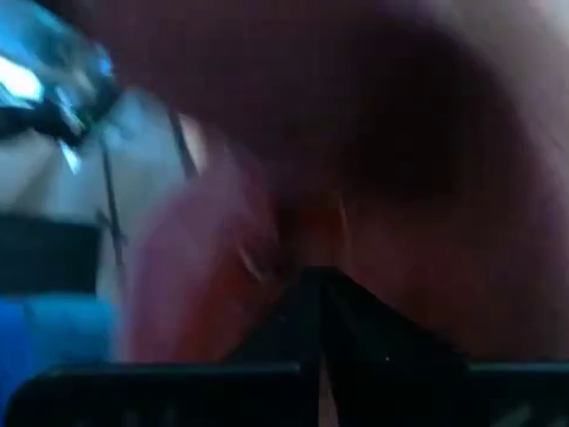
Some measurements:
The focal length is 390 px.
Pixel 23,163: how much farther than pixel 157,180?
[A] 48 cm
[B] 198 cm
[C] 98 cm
C
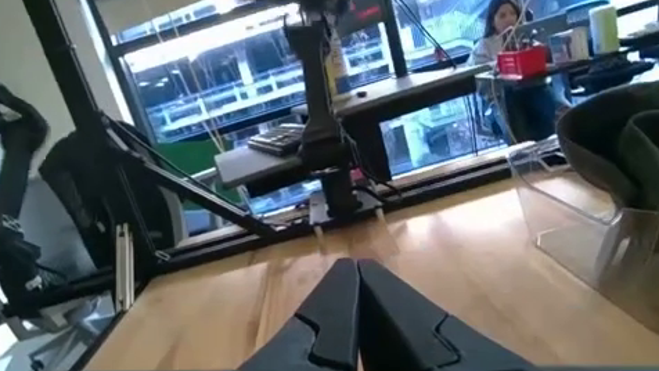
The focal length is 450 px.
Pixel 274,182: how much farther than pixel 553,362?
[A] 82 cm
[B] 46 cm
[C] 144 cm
A
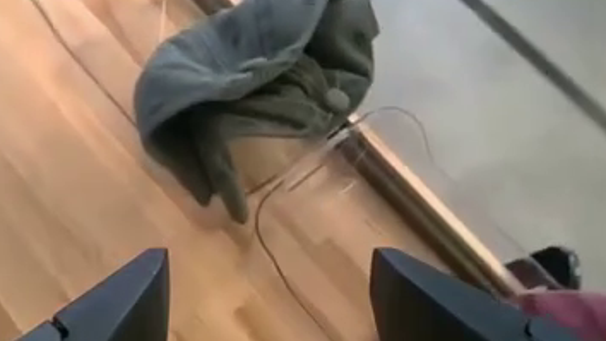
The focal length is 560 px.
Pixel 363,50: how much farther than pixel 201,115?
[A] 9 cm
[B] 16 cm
A
